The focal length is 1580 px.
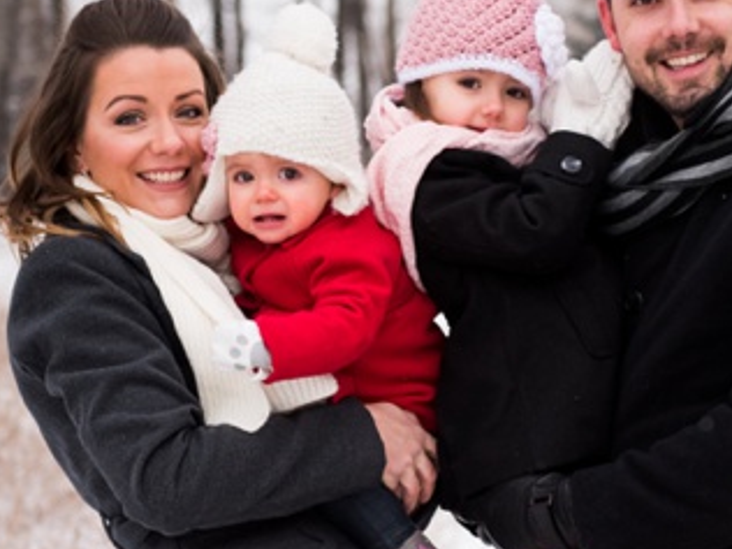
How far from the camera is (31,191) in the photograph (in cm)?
262

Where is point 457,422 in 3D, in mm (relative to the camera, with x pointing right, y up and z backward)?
(148, -240, -2539)

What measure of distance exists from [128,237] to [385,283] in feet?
1.35

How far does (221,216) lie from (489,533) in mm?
688

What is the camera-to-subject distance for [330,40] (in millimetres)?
2779

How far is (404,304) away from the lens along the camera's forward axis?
2.64 metres

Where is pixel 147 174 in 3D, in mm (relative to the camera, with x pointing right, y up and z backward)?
(-359, 162, -2625)

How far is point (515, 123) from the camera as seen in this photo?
2766 millimetres

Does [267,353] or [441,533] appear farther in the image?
[441,533]

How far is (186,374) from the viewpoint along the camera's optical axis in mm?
2462

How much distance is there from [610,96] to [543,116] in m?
0.16

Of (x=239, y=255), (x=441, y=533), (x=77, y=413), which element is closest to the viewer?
(x=77, y=413)

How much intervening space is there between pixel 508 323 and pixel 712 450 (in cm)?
45

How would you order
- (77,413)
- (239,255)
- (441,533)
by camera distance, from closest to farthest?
(77,413) → (239,255) → (441,533)

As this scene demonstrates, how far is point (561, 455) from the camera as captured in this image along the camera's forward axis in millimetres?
2428

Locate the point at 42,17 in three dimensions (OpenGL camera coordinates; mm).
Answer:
(-4502, 3570, -22474)

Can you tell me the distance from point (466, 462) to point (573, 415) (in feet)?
0.65

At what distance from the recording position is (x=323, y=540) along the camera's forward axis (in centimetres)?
246

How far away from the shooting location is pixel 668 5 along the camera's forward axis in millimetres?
2476

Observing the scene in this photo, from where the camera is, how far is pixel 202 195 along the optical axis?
262 centimetres

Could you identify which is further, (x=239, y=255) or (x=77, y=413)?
(x=239, y=255)

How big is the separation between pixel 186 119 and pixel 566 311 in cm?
72

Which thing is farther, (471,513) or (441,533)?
(441,533)
